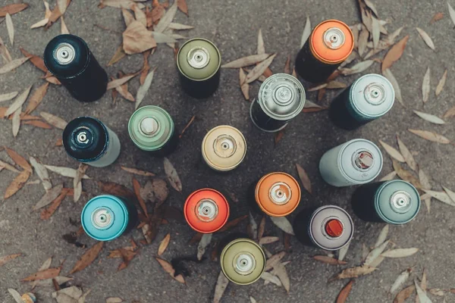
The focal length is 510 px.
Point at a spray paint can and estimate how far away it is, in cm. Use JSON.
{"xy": [76, 67], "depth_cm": 72.3}
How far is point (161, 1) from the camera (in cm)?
85.3
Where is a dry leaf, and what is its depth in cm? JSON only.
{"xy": [246, 60], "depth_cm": 84.7}
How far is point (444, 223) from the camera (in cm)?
84.4
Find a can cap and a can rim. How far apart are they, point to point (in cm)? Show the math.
Can cap: at (281, 96), depth ≈ 71.8 cm
Can rim: at (121, 207), depth ≈ 73.5 cm
Difference in the image plane ≈ 27.8 cm
Depth difference = 73.5 - 71.8 = 1.7 cm
Distance = √(difference in the image plane² + depth difference²) = √(27.8² + 1.7²) = 27.9 cm
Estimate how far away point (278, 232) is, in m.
0.827
